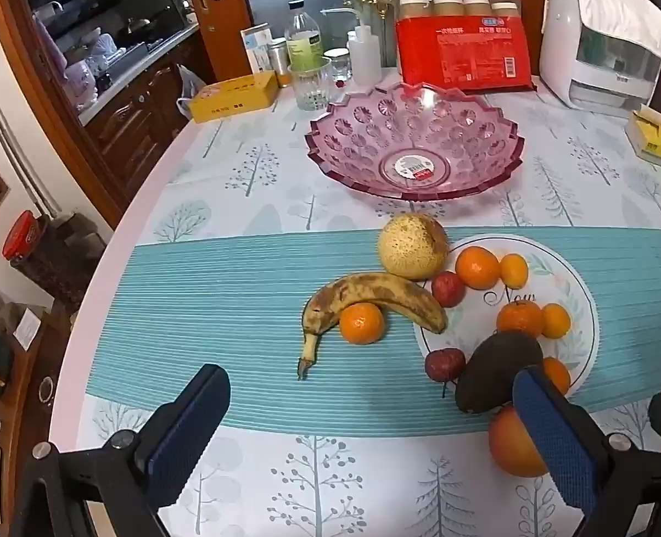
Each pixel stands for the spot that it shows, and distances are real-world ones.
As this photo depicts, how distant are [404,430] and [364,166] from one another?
1.100 ft

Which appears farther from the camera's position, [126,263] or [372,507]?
[126,263]

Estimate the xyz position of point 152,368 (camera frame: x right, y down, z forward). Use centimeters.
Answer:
(-20.5, 11.1, 33.4)

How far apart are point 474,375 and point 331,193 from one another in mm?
296

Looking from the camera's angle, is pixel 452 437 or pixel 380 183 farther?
pixel 380 183

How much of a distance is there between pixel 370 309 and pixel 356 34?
0.563 meters

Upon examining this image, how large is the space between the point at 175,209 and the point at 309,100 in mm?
314

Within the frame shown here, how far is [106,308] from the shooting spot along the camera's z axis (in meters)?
0.398

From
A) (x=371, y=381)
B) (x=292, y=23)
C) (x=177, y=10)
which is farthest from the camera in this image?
(x=177, y=10)

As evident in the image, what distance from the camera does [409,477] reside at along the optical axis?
23.4 centimetres

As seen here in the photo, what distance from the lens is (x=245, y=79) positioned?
645mm

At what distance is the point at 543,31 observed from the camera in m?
0.489

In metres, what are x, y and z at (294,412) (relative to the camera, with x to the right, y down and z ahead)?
(-0.035, 0.129, 0.285)

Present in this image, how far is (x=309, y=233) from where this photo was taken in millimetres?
405

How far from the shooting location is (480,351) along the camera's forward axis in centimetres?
24.4

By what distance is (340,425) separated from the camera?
0.272m

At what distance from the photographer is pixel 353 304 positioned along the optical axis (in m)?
0.303

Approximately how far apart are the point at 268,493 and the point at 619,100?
0.890 metres

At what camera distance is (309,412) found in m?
0.283

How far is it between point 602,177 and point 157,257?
678 millimetres

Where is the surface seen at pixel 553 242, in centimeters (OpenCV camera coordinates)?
(26.4, -3.2, 33.8)

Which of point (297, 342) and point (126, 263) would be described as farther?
point (126, 263)

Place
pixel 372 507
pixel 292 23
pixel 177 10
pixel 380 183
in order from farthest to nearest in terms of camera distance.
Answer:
pixel 177 10 → pixel 292 23 → pixel 380 183 → pixel 372 507
